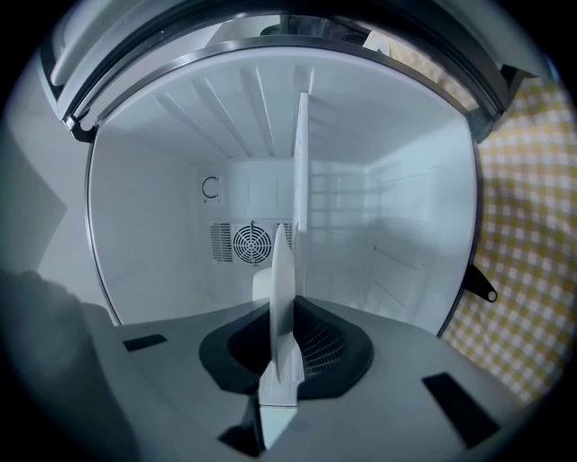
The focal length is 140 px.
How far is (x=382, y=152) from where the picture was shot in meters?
0.180

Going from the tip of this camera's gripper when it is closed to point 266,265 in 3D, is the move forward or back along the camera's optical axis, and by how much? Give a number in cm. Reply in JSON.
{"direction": "forward", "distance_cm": 17.7}

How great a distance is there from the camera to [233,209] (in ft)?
0.877

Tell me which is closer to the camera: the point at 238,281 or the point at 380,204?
the point at 380,204

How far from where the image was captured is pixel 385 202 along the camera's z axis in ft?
0.711

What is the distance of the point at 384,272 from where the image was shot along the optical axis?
21.9 centimetres

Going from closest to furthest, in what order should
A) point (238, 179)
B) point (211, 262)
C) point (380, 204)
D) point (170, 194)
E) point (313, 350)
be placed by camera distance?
point (313, 350), point (170, 194), point (380, 204), point (238, 179), point (211, 262)

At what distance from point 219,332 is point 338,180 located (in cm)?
28.8

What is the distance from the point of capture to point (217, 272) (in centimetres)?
29.1

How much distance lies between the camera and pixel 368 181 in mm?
250

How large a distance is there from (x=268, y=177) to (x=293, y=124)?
0.131 m

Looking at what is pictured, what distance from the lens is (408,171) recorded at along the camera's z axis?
0.504 ft

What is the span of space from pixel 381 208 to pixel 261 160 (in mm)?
248

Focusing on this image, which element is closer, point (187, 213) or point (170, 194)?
point (170, 194)

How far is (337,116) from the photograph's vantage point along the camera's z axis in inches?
4.52

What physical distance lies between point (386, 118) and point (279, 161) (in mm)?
191

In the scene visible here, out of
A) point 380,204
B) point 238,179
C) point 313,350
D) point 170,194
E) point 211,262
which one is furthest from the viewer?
point 211,262

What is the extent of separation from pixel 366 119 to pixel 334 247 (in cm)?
23.0

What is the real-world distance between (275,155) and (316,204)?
0.401ft

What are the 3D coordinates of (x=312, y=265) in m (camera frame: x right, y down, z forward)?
(0.052, 0.075, 0.288)

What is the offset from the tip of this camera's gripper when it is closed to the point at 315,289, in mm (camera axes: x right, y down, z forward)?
(69, 80, 191)

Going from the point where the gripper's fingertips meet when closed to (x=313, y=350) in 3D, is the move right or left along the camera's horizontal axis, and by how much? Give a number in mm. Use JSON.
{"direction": "right", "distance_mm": 23}

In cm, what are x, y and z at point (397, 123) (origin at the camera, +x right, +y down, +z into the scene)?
(12.0, -11.9, 10.3)

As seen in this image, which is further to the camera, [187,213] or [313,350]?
[187,213]

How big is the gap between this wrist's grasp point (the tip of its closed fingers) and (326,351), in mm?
56

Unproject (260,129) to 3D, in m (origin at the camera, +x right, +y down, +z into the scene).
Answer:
(-0.035, -0.126, 0.145)

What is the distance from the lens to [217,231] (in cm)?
27.5
